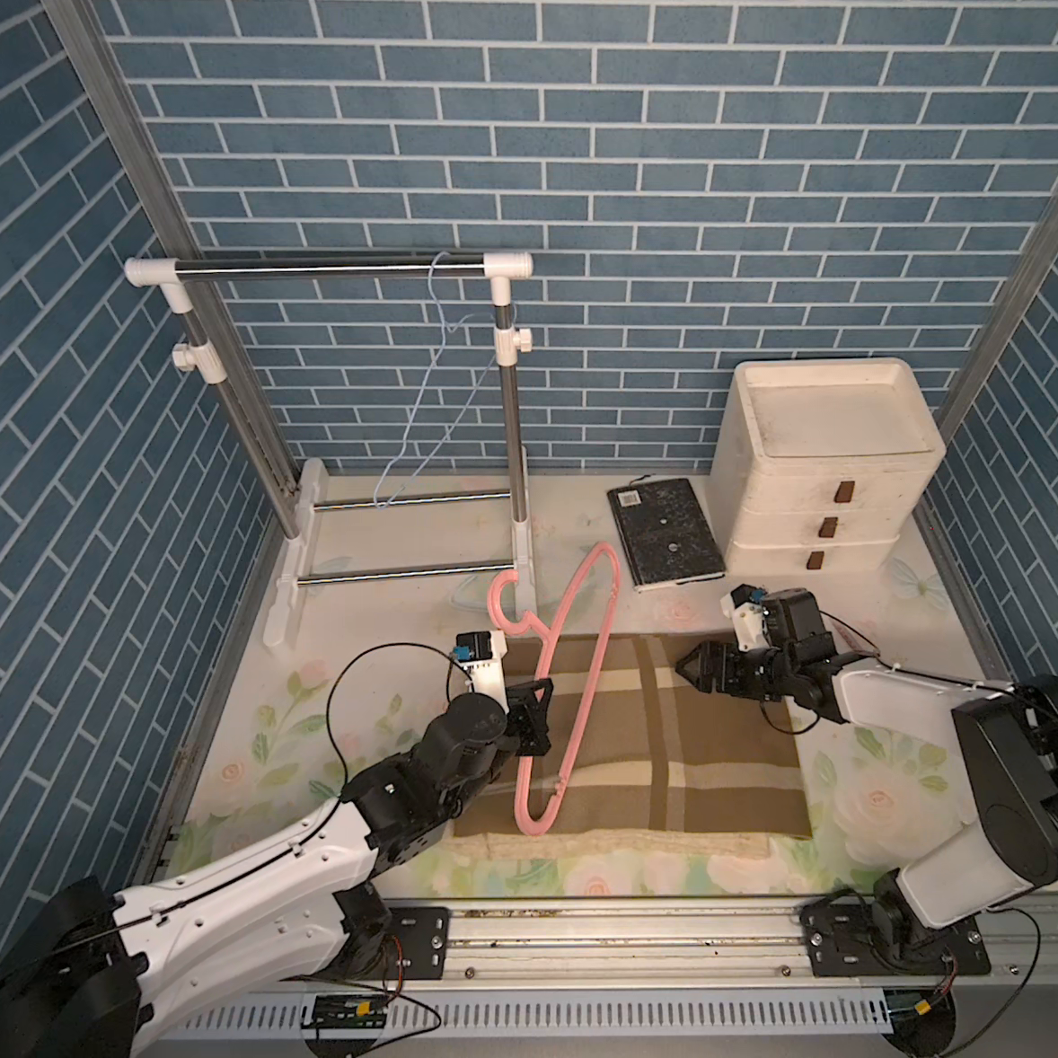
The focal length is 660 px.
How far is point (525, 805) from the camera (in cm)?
73.9
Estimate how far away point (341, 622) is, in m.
1.03
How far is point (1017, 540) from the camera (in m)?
1.00
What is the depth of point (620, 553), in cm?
111.1
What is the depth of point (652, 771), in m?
0.83
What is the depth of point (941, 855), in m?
0.60
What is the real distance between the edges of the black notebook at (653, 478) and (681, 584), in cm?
21.8
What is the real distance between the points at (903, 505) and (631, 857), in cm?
62.6
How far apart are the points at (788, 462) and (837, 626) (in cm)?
29.1
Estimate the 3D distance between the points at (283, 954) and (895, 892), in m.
0.58
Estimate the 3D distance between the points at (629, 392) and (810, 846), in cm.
72.8
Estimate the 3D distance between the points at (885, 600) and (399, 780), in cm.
80.7
